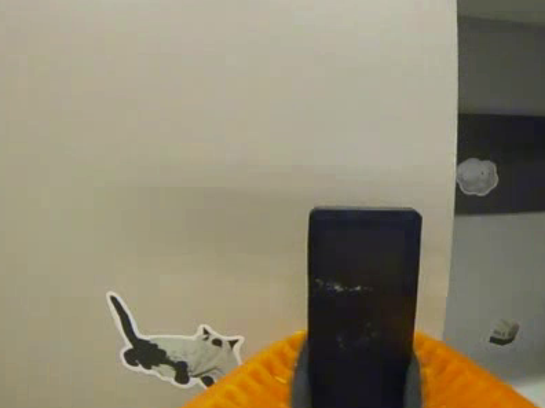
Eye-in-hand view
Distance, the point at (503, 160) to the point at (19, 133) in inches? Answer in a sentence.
The segment joining the point at (503, 160) and the point at (19, 133) has a length of 17.9 in.
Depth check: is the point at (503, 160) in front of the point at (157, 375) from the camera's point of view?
nope
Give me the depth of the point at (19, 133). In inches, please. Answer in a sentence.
The point at (19, 133) appears at a camera distance of 6.4 in.
